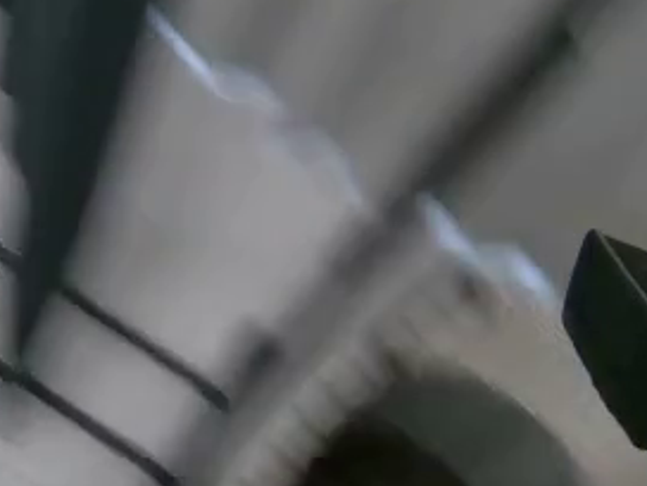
### Kindly provide the distance between the spot at pixel (293, 187) and the spot at pixel (172, 260).
Options: 1.0 feet | 0.5 feet | 1.8 feet
1.0 feet

### The spot at pixel (72, 48) and the spot at pixel (317, 17): which of them is farther from the lens?
Options: the spot at pixel (72, 48) | the spot at pixel (317, 17)
the spot at pixel (317, 17)

### Measure how much further back the spot at pixel (293, 187) is relative to the spot at pixel (172, 260).
Options: 0.3 feet | 0.6 feet | 0.4 feet | 0.2 feet
0.6 feet

### I want to know how far the spot at pixel (317, 17) is from the spot at pixel (162, 472).
Options: 1.3 feet | 2.4 feet
2.4 feet

### Is the spot at pixel (162, 472) set back farther from the camera than the spot at pixel (362, 94)?
Options: No | Yes
No

### In this picture, how far from the camera is the spot at pixel (246, 146)?
Options: 9.0 feet | 4.4 feet
4.4 feet

